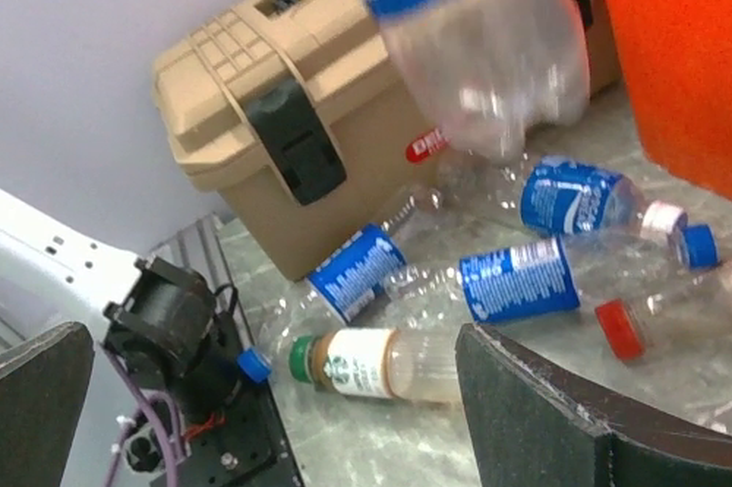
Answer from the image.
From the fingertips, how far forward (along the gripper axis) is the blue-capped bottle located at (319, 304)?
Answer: Roughly 24.2 cm ahead of the tips.
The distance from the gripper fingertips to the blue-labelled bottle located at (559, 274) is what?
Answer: That's about 35.8 cm.
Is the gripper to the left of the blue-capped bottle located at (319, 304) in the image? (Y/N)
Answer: Y
